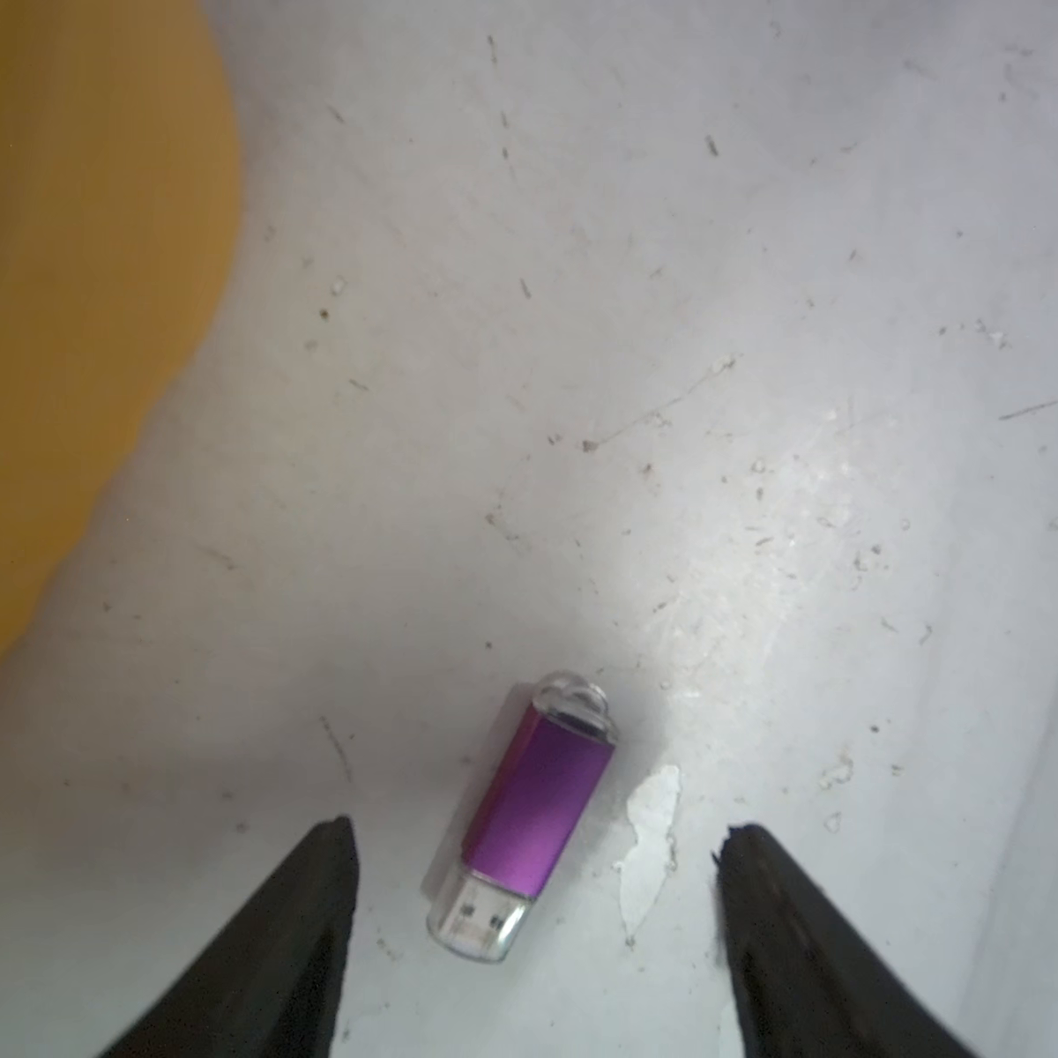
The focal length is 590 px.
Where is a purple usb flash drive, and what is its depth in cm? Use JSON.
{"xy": [557, 755], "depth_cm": 10.6}
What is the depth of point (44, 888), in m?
0.108
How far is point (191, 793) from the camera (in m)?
0.108
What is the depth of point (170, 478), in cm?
9.9
